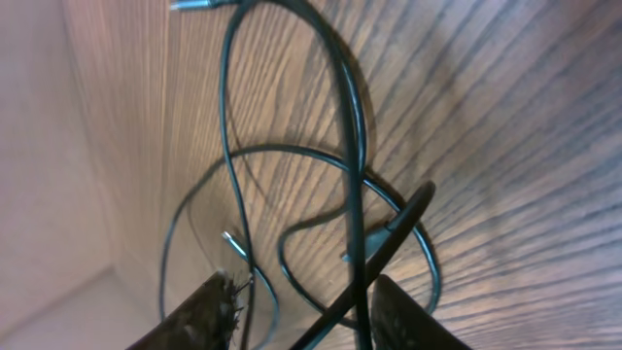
1. The spot at x=385, y=142 — depth? A rough figure will do.
155 millimeters
2. What is the distance between the camera and the spot at x=147, y=52? A rough figure will do.
248 millimeters
3. Let me know the depth of the spot at x=127, y=266. A rough figure will do.
710 millimeters
4. Next: the spot at x=588, y=304 or the spot at x=74, y=314, which is closer to the camera?
the spot at x=588, y=304
5. Distance, the spot at x=588, y=304 to the spot at x=74, y=314? A rough figure will do.
1020 millimeters
6. Judging from the image, how far is the spot at x=543, y=153 from the spot at x=55, y=112? A rough figure will do.
492 millimeters
7. Say how far the spot at x=385, y=142 is from the spot at x=127, y=266. A rough figure will do.
747 millimeters
